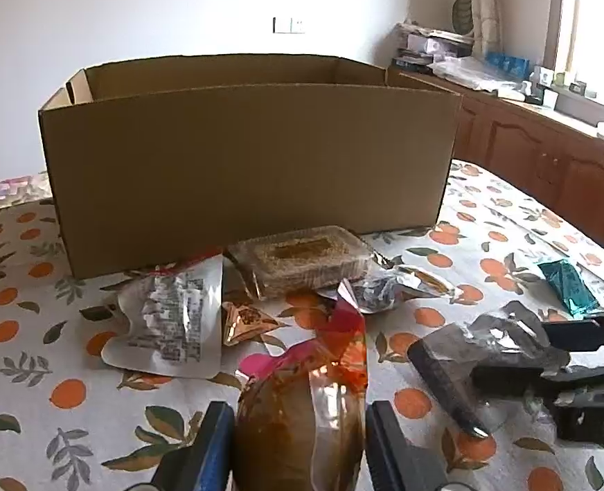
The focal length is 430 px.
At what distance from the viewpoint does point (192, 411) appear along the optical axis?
0.19 m

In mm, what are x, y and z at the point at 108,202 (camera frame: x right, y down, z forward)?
(-123, -30, 252)

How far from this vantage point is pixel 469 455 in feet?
0.56

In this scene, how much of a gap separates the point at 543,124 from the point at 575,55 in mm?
678

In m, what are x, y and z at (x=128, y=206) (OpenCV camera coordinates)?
(-0.111, -0.028, 0.259)

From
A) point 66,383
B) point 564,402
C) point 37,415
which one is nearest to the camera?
point 564,402

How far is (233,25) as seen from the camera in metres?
1.85

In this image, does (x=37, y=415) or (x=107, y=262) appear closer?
(x=37, y=415)

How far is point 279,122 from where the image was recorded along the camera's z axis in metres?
0.27

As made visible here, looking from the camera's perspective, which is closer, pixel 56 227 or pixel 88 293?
pixel 88 293

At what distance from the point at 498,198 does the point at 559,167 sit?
1170 mm

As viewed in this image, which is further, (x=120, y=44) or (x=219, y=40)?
(x=219, y=40)

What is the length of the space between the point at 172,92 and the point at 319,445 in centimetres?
21.0

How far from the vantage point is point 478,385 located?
0.19m

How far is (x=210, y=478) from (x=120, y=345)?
14.9 centimetres

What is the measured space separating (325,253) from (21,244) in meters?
0.26

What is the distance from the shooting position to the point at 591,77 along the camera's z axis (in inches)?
62.50

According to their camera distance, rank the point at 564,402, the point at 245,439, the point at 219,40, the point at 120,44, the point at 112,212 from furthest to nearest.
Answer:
1. the point at 219,40
2. the point at 120,44
3. the point at 112,212
4. the point at 564,402
5. the point at 245,439

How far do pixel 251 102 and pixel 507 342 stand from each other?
0.21 meters

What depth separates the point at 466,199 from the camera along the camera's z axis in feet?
1.46

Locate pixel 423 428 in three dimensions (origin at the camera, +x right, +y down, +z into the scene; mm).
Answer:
(59, 87, 186)

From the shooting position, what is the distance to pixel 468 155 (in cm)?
181.4

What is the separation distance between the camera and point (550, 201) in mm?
1418
